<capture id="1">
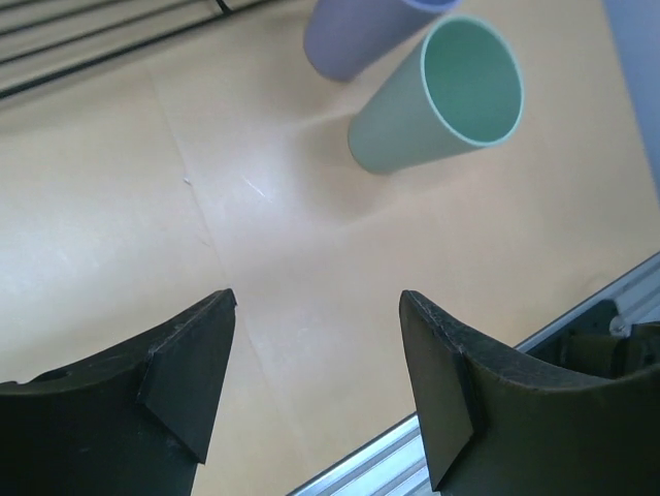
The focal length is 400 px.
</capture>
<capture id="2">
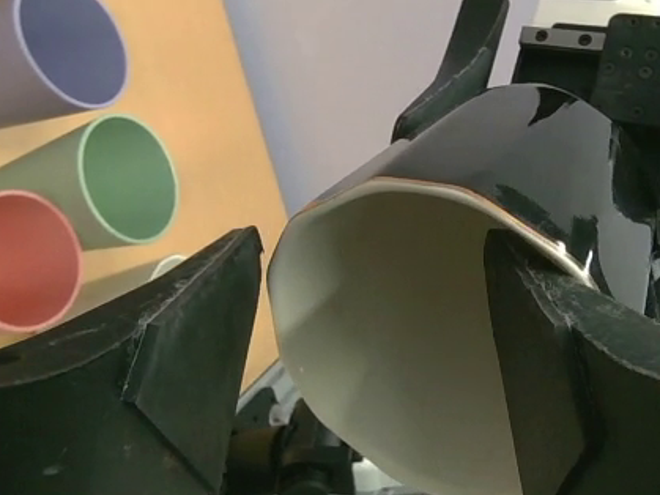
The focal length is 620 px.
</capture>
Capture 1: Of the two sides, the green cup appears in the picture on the right.
